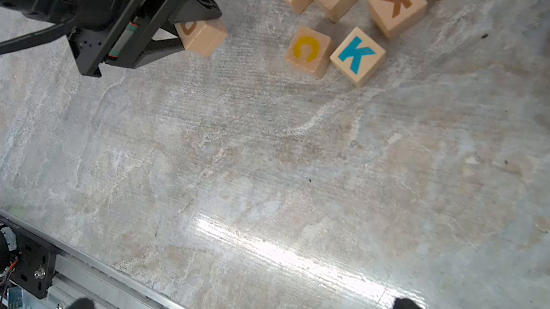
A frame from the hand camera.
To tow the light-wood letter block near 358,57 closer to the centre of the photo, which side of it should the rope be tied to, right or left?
Left.
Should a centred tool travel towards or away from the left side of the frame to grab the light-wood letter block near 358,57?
Away from.
